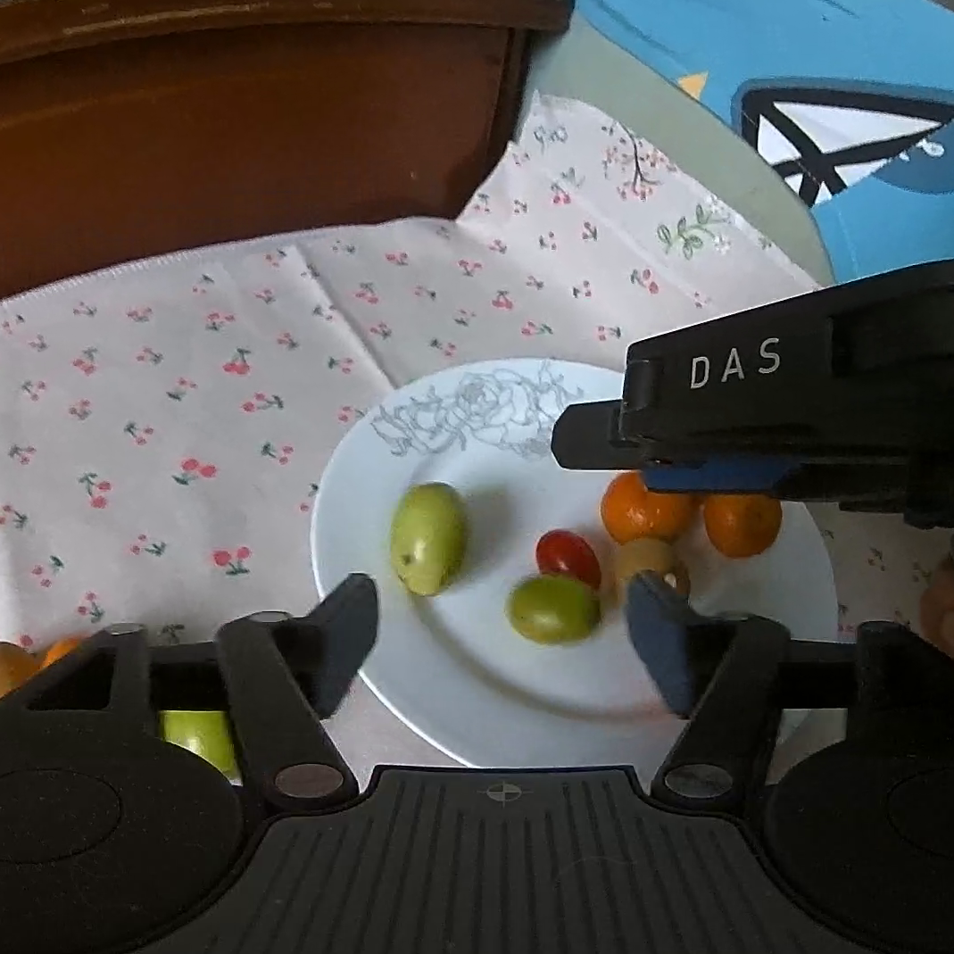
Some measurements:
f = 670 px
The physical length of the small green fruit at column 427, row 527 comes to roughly 3.9 cm.
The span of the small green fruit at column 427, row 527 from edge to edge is 2.6 cm.
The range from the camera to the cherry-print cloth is 24.7 cm.
